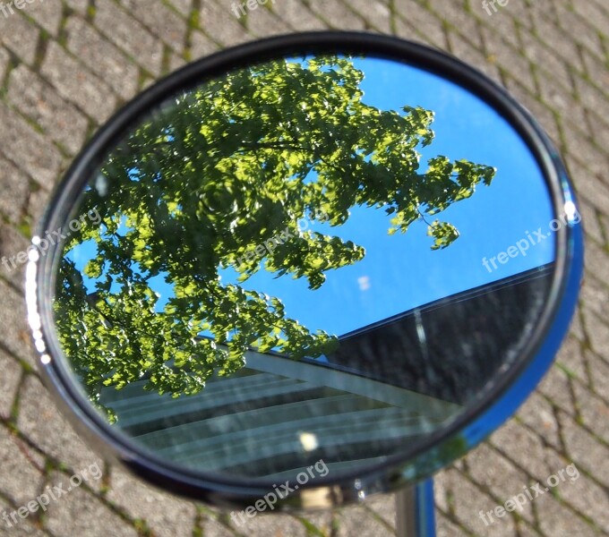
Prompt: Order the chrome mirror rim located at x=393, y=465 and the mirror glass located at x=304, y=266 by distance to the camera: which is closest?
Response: The chrome mirror rim.

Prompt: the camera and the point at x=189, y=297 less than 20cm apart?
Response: Nope.

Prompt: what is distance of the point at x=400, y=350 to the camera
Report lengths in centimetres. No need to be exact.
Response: 25cm.

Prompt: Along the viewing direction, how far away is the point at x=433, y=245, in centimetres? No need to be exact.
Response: 26cm.

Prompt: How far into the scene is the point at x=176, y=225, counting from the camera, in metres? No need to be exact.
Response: 0.27m.

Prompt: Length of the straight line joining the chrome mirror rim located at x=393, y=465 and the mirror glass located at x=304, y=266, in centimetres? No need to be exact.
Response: 6cm.

